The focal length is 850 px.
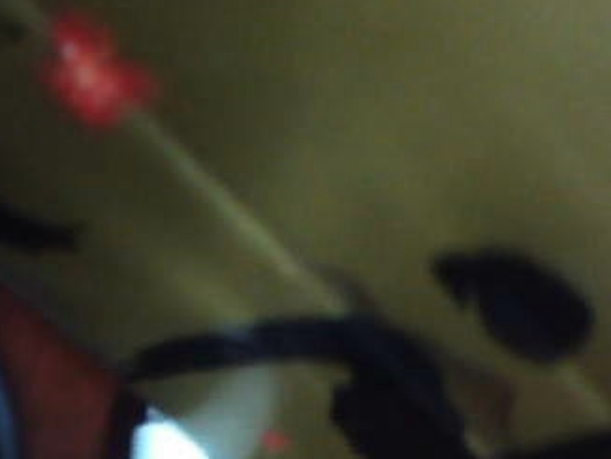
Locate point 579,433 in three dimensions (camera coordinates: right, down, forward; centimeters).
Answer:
(2.1, 1.6, 6.7)

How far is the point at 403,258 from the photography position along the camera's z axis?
0.06 m

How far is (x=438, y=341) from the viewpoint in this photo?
6.4 cm

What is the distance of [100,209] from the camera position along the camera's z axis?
65 millimetres

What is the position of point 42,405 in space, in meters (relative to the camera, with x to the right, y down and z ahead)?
(-0.032, 0.021, 0.100)

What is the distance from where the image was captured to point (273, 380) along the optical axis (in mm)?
76

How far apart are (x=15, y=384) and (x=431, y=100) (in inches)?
2.75

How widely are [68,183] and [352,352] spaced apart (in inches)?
1.02

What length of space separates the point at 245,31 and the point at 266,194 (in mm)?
13

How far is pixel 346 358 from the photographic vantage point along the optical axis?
69 millimetres

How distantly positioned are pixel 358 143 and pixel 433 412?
1.15 inches

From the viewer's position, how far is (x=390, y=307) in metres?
0.06

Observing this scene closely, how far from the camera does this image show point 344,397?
7.4 cm

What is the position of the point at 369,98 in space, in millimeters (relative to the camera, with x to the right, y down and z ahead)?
(4, -7, 49)

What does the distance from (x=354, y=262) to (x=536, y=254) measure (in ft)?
0.04

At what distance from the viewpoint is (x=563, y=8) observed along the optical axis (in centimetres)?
4.2

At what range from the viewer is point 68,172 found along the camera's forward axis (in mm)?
63
